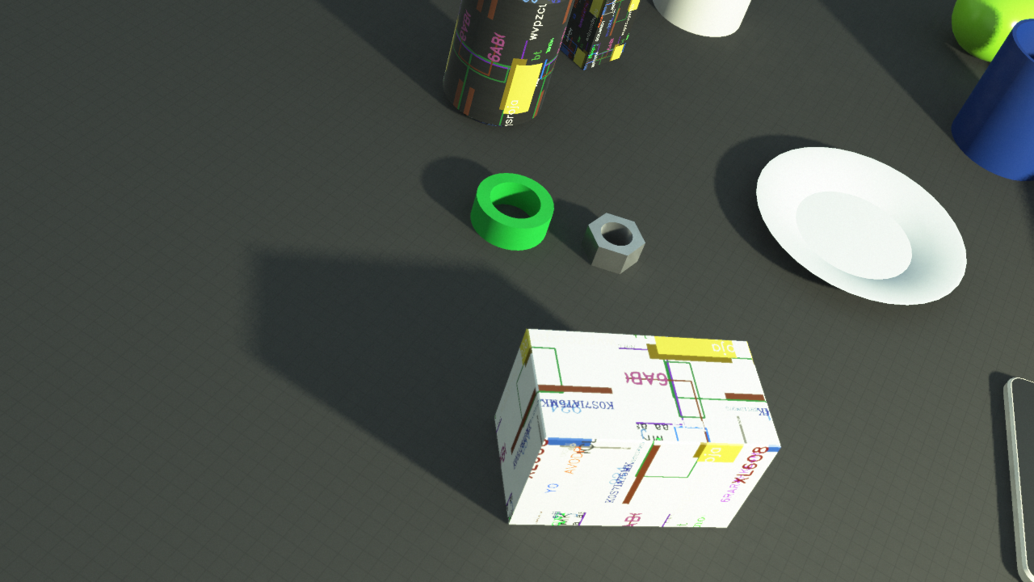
Depth of the plate near x=861, y=225 from the viewer?
31.9 inches
How far do you reckon the nut near x=616, y=235 is from point x=825, y=266?
5.5 inches
Report the depth value at the nut near x=616, y=235.
29.2 inches
Guess how far the box near x=631, y=430 is from the lens.
21.6 inches
Compared with point x=841, y=449, is point x=556, y=510 farther from the camera? Answer yes or no.
no
I need to know: is point x=825, y=266 nearer the camera than point x=728, y=353 is? Answer yes or no.
no
How far is point x=853, y=259 from me, looking through this camera?
30.9 inches
